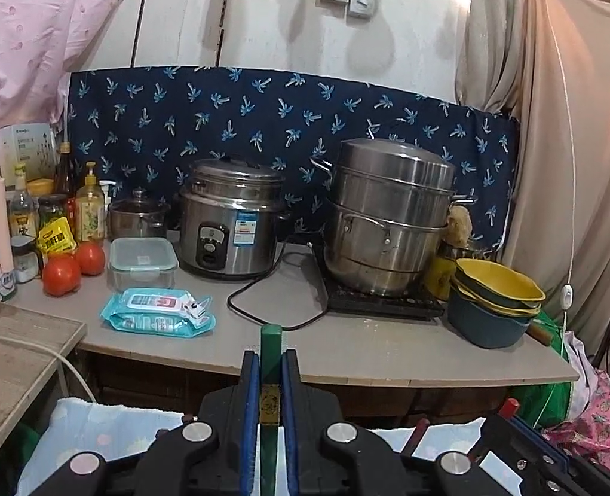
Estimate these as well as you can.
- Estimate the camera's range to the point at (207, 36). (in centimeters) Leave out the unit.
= 100.7
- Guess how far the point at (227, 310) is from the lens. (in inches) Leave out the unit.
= 28.4
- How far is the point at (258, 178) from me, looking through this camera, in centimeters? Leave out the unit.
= 80.9
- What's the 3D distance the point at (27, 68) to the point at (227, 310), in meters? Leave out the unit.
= 0.824
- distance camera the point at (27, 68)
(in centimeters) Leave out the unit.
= 66.8
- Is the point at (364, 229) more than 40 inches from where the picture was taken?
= no
